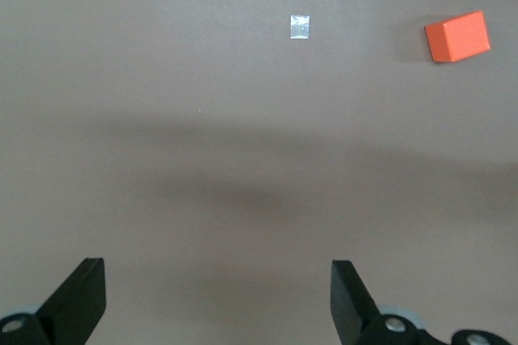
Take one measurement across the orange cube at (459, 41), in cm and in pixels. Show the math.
Real size ≈ 4.9 cm
Edge pixels: (452, 18), (464, 57)
Size in pixels = √((464 − 452)² + (57 − 18)²) = 41 px
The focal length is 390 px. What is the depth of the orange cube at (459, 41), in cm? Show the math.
Distance = focal length × real size / size in pixels = 390 × 4.9 / 41 = 46.6 cm
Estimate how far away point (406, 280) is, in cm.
56.4
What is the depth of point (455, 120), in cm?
52.5
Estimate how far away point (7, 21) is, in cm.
49.9
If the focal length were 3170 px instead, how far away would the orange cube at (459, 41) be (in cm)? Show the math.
Distance = focal length × real size / size in pixels = 3170 × 4.9 / 41 = 378.9 cm
